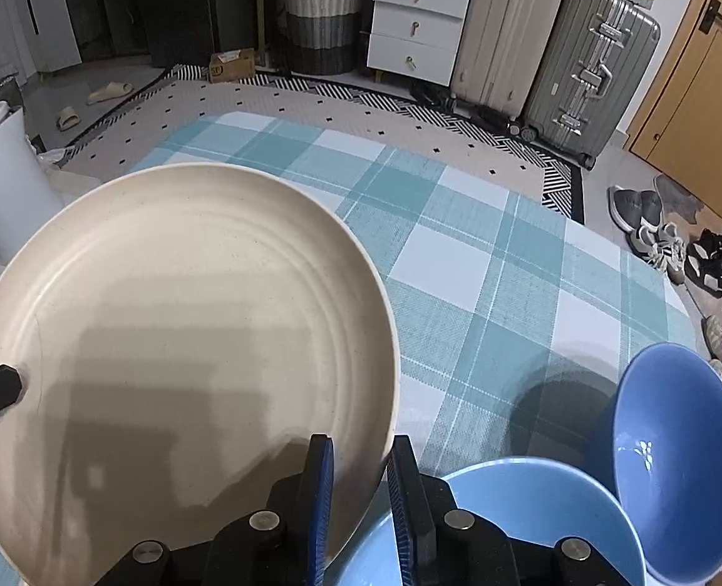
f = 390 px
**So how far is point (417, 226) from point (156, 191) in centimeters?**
26.4 cm

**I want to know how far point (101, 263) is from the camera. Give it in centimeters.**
17.6 cm

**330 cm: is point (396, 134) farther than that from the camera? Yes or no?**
no

